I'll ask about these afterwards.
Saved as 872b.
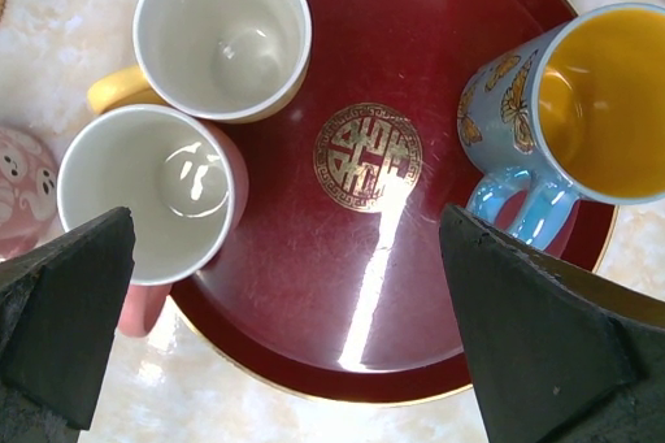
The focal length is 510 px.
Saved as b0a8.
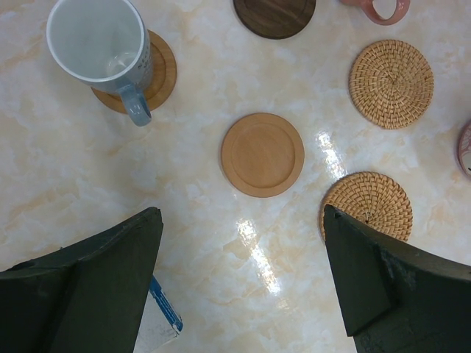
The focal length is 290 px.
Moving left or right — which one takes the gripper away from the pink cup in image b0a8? Left
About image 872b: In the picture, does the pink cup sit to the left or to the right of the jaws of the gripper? Left
